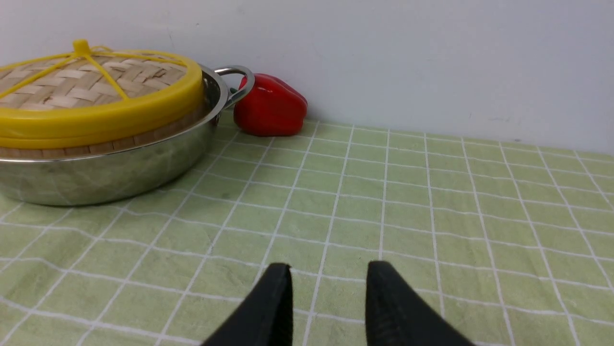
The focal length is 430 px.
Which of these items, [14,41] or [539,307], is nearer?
[539,307]

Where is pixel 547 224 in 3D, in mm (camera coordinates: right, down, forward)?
(223, 42, 422)

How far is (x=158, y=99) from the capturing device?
39.5 cm

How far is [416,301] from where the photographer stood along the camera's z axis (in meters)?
0.09

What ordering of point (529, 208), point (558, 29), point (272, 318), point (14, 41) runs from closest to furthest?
point (272, 318) → point (529, 208) → point (558, 29) → point (14, 41)

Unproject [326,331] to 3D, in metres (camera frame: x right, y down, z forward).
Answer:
(0.007, 0.105, 0.304)

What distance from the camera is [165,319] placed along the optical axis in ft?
1.01

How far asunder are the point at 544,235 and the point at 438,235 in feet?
0.33

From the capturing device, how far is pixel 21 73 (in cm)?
42.4

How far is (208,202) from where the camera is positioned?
1.408ft

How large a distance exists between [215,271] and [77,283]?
102 millimetres

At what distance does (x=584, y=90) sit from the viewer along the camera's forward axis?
0.52 metres

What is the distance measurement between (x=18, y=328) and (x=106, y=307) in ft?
0.18

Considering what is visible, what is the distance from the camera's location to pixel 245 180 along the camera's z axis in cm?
46.6

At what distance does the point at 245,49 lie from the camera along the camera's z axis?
1.855ft

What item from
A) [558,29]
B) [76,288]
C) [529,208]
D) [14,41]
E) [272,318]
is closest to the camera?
[272,318]

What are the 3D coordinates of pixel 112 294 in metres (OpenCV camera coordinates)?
(-0.151, 0.084, 0.324)

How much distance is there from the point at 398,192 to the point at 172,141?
9.09 inches

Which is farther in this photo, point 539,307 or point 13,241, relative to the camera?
point 13,241

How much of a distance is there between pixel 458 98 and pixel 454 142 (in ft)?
0.19

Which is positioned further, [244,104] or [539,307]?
[244,104]

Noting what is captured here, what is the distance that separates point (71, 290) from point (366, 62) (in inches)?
15.86

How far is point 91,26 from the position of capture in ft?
1.92
